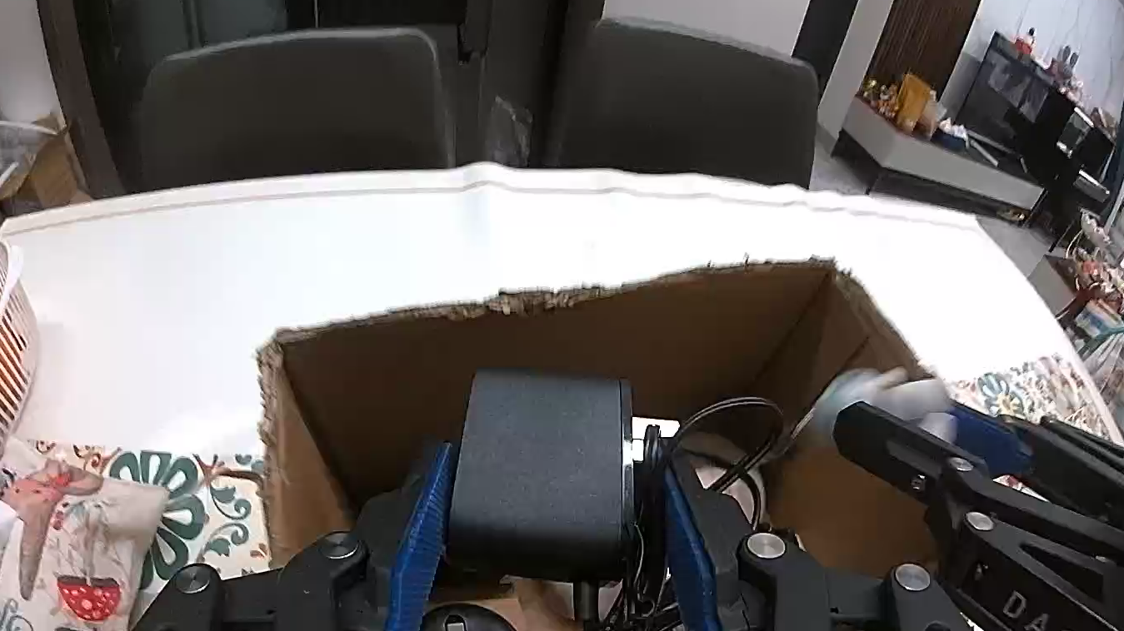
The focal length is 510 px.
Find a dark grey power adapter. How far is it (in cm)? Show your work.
Position in the image: (545, 477)
Opposite edges: (458, 465), (634, 485)
Apparent size = sqrt((634 - 458)^2 + (485 - 465)^2) = 177 px
True size: about 3.8 cm
Distance = focal length * true size / apparent size = 510 * 3.8 / 177 = 10.9 cm
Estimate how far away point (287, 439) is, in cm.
13.0
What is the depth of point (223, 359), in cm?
30.0
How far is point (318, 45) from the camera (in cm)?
43.8
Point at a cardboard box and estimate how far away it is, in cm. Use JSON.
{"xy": [355, 394], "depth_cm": 17.1}
